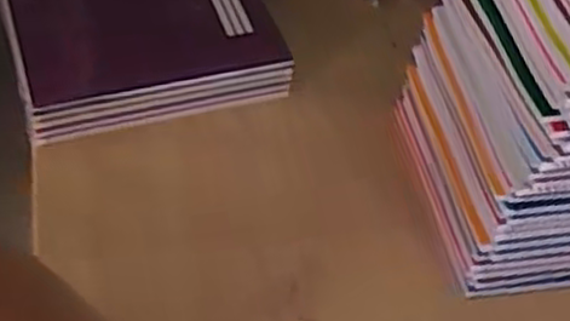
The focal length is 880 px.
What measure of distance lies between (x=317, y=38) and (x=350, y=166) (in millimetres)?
191

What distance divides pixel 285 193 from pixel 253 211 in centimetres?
3.6

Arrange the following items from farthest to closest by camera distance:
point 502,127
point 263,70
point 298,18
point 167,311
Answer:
point 298,18 > point 263,70 > point 167,311 > point 502,127

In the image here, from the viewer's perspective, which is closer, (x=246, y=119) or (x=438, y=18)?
(x=438, y=18)

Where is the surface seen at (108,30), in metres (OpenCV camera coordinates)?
(-0.187, -0.137, 0.914)

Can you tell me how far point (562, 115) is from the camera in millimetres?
612

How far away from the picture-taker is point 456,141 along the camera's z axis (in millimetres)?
783

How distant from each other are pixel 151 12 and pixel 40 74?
0.14m

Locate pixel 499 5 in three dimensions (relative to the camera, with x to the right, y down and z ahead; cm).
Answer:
(17.7, -12.8, 73.5)

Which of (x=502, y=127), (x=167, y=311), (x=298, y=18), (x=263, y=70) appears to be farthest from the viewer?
(x=298, y=18)

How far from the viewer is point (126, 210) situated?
81.5cm

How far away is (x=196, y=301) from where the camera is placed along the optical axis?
0.78 metres

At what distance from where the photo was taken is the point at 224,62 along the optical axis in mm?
878

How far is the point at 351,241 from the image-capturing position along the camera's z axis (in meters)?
0.81

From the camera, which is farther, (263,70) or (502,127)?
(263,70)

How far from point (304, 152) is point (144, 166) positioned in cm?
15.8

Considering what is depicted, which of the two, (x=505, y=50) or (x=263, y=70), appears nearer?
(x=505, y=50)

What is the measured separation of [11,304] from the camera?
1.295 ft

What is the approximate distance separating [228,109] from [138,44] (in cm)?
12.2

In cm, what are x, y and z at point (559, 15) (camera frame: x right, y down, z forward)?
(21.5, -11.4, 70.1)

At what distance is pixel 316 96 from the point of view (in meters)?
0.92

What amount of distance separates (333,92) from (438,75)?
0.14 metres

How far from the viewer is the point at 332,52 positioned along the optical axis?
971mm
